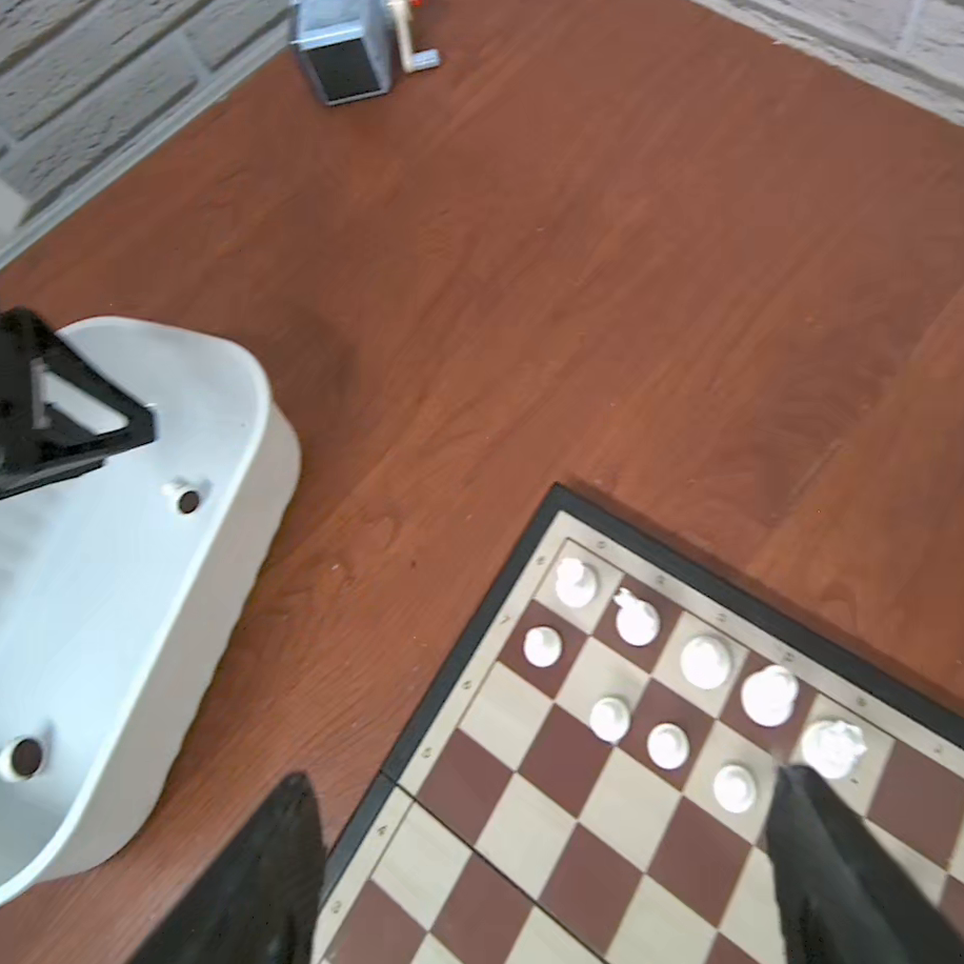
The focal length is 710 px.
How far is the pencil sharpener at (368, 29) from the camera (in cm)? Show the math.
Actual size ≈ 9.2 cm
Edge pixels: (294, 47), (411, 19)
Size in pixels = √((411 - 294)² + (47 - 19)²) = 120 px
Distance = focal length · actual size / size in pixels = 710 · 9.2 / 120 = 54.4 cm
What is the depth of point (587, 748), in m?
0.303
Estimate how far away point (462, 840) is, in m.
0.296
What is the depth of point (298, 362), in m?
0.441
